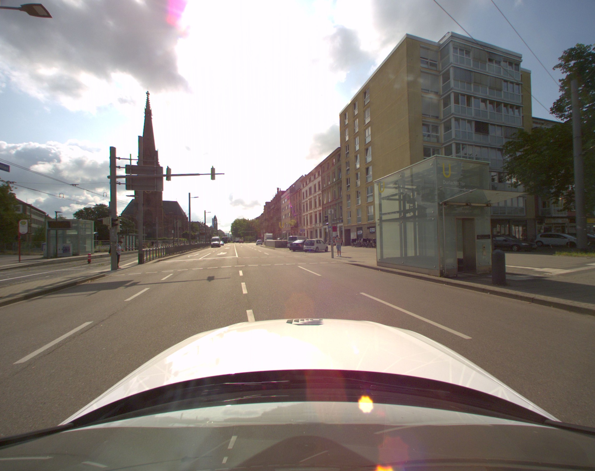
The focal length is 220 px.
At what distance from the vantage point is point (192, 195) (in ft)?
118

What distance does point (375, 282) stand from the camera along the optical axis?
736 centimetres

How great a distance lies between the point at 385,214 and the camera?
10.6 meters

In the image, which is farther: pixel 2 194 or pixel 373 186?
pixel 2 194

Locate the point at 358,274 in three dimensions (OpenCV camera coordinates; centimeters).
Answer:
(229, 160, 897)

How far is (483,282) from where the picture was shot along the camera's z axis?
261 inches

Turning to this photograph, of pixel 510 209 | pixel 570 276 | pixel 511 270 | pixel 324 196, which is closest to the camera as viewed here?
pixel 570 276

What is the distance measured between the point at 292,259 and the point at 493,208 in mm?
25766

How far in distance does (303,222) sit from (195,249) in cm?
3093

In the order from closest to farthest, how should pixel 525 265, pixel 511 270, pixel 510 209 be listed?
pixel 511 270, pixel 525 265, pixel 510 209

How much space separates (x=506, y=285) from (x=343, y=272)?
5.18 metres

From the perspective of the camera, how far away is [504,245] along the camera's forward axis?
19876 millimetres

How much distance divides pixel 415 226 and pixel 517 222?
31341mm

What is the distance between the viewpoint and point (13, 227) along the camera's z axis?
61768 millimetres

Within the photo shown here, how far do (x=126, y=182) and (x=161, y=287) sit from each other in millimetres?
10113

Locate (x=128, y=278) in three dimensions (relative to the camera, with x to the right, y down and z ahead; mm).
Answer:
(-7287, 1840, 9385)

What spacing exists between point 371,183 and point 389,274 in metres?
4.86

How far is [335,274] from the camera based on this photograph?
30.2 ft

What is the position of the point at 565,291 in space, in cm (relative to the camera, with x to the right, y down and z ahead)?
(657, 141, 555)

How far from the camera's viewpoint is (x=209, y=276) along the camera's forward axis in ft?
30.2

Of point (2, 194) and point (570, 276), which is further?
point (2, 194)

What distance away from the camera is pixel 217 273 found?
9.77 meters

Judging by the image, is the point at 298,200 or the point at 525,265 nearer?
the point at 525,265
